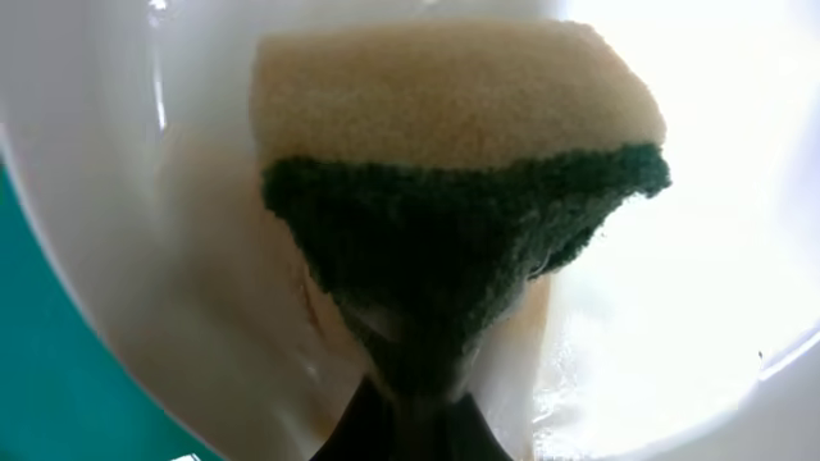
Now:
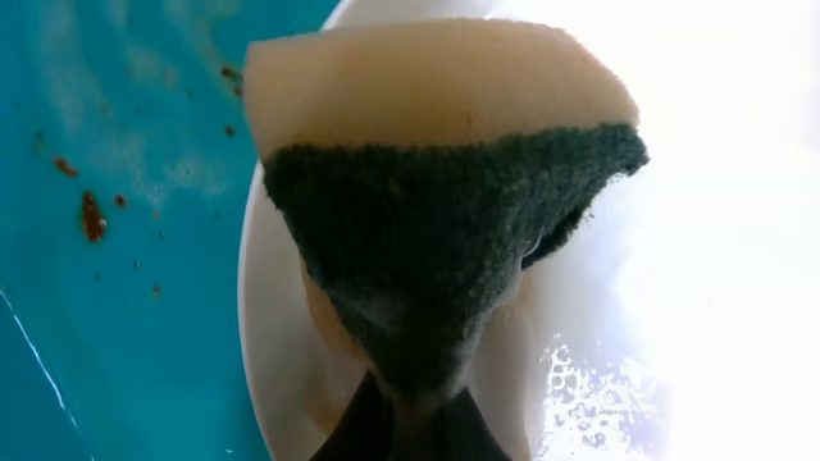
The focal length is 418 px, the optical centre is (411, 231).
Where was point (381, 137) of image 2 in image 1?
moved
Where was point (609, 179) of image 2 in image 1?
moved
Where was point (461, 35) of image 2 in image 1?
moved
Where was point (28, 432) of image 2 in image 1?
out of view
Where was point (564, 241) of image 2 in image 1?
moved
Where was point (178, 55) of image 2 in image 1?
out of view
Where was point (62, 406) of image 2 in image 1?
out of view
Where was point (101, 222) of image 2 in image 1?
out of view
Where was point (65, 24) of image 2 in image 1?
out of view
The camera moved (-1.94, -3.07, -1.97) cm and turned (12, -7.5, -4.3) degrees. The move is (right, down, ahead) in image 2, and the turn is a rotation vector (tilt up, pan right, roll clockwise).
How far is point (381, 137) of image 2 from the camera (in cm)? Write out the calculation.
In image 1: it moved, so can't triangulate
Depth by eye: about 7.8 cm
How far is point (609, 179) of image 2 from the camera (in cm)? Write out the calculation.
In image 1: it moved, so can't triangulate
Depth by eye: about 8.8 cm
